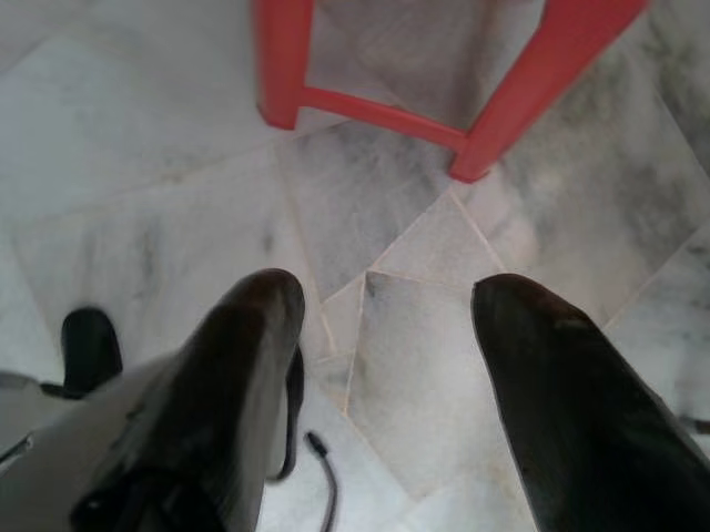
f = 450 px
Question: Estimate depth: the point at x=73, y=491.
[A] 2.5 inches [B] 0.8 inches [C] 1.5 inches [D] 4.4 inches
Answer: [D] 4.4 inches

Question: Out of the point at x=108, y=38 and the point at x=539, y=54, which is closer in?
[A] the point at x=108, y=38 [B] the point at x=539, y=54
Answer: [B] the point at x=539, y=54

Question: distance from camera to the point at x=658, y=163?
[A] 26.8 inches [B] 6.8 inches [C] 10.7 inches [D] 16.9 inches
Answer: [A] 26.8 inches

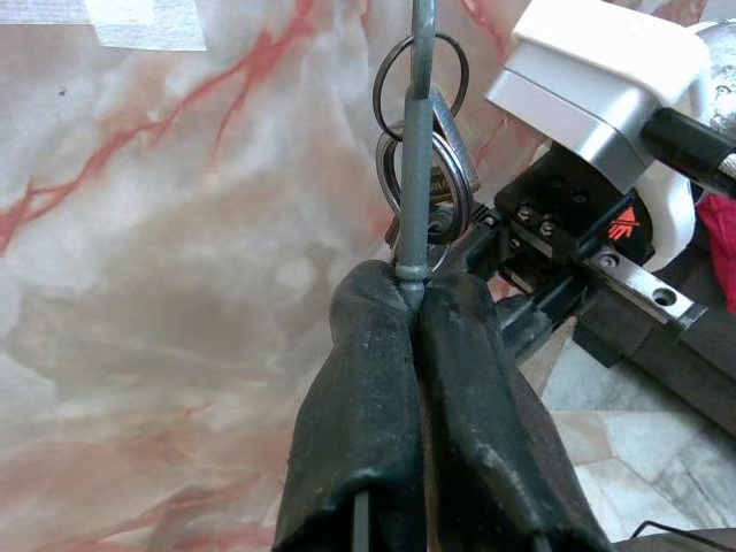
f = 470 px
Question: Estimate depth: the point at x=155, y=36.
[A] 3.2 inches [B] 1.6 inches [C] 6.4 inches
Answer: [C] 6.4 inches

Question: Out of the point at x=533, y=123 and the point at x=223, y=129, which is closer in?
[A] the point at x=223, y=129 [B] the point at x=533, y=123
Answer: [B] the point at x=533, y=123

Question: distance from camera to the point at x=90, y=244?
[A] 7.3 inches [B] 4.5 inches
Answer: [A] 7.3 inches

